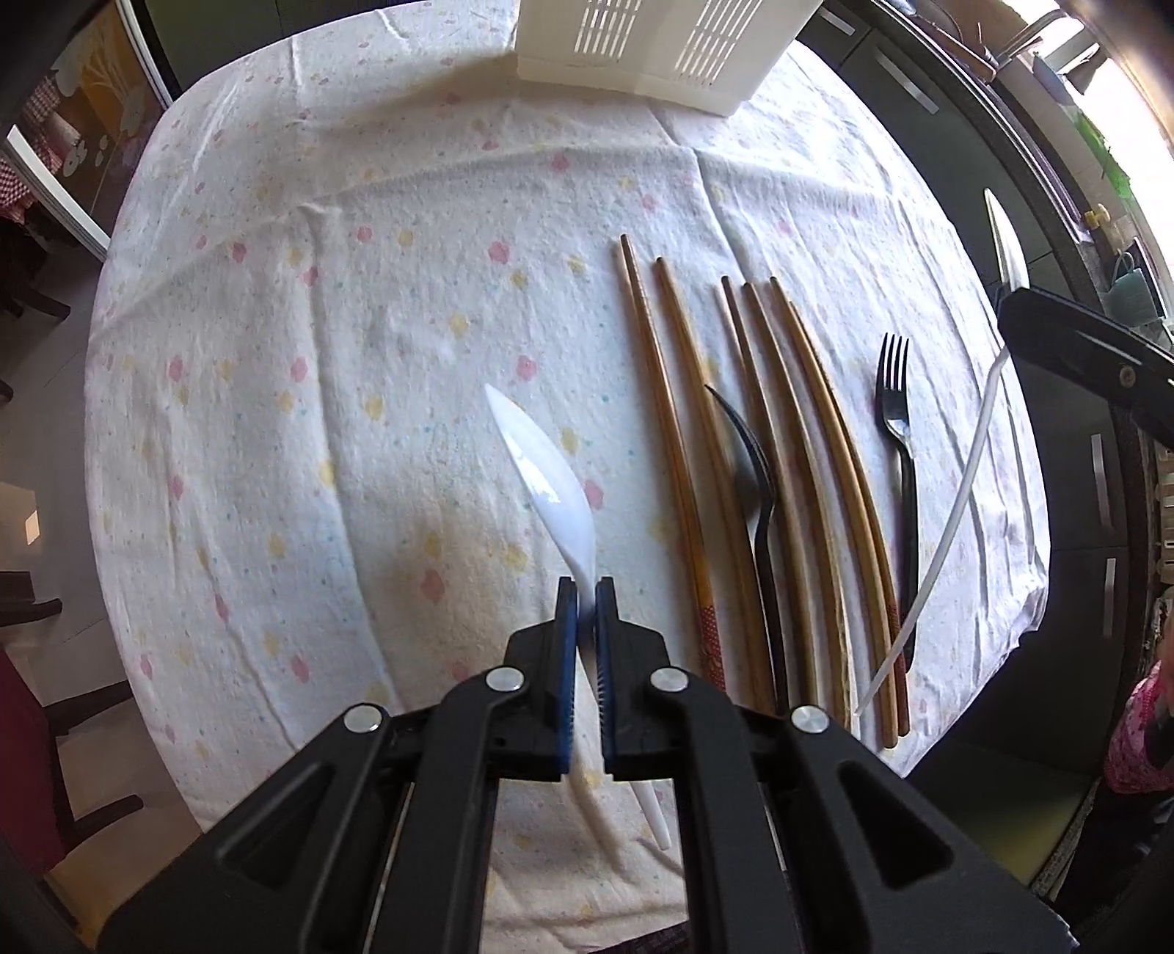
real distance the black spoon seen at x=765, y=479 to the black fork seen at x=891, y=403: 9.5cm.
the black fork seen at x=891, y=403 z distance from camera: 18.3cm.
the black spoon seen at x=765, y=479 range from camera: 16.1cm.
